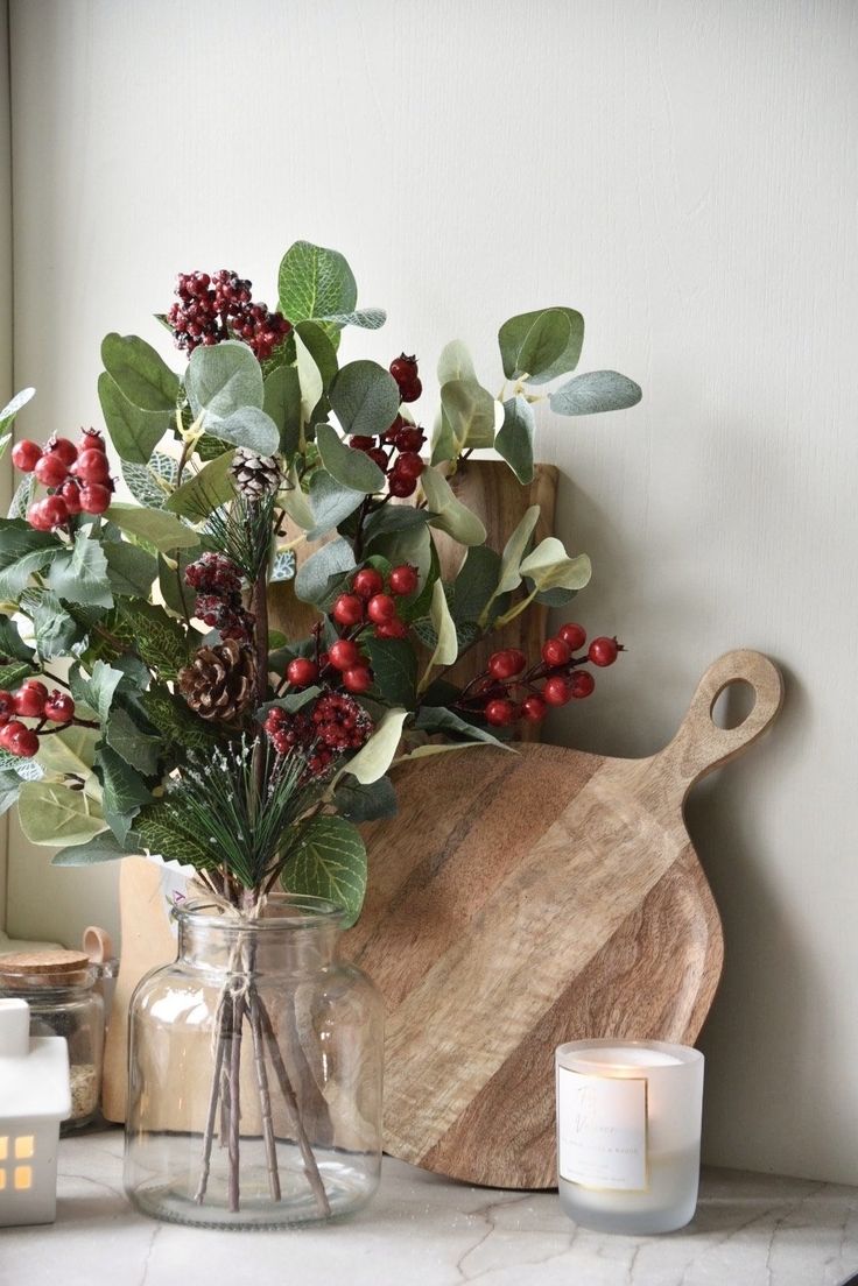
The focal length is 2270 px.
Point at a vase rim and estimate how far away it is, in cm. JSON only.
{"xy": [269, 919], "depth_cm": 132.5}
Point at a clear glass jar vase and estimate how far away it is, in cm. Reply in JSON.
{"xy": [253, 1072], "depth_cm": 134.5}
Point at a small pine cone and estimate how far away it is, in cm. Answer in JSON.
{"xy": [219, 680], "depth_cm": 129.6}
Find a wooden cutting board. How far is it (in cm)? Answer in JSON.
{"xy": [536, 928], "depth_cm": 140.7}
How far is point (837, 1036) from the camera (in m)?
1.387
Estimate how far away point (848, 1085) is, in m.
1.384
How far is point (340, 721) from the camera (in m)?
1.275
